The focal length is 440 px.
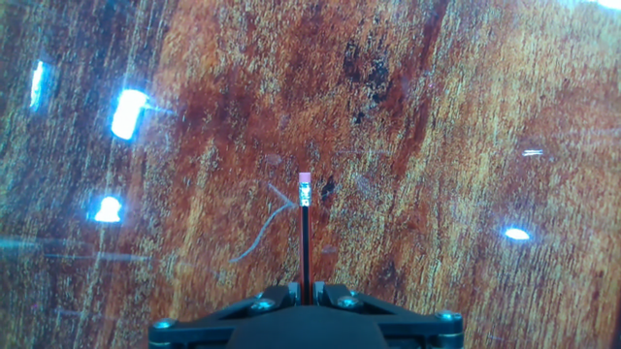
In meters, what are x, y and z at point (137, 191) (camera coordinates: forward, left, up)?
(0.317, 0.127, -0.015)

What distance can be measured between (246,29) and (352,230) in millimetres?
160

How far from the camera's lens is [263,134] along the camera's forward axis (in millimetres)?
311

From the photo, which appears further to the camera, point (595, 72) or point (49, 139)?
point (49, 139)

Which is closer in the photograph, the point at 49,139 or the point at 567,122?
the point at 567,122

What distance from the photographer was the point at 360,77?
306 mm

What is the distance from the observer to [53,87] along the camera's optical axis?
1.052 feet

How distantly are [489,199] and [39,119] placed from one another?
0.33 metres

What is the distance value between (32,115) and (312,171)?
0.687 ft

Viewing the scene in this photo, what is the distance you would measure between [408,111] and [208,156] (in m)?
0.14

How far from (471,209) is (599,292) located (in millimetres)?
101

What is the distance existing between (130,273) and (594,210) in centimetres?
32.5

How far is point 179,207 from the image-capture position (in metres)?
0.32

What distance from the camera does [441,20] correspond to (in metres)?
0.30

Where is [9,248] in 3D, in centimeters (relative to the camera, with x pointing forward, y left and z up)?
(32.3, 22.4, -5.7)

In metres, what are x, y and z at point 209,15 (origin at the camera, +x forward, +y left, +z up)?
(0.313, 0.074, 0.110)

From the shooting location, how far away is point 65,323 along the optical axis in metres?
0.32

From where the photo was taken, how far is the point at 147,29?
31.6cm

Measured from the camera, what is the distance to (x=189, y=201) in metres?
0.32

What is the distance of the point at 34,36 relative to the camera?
32.1 cm
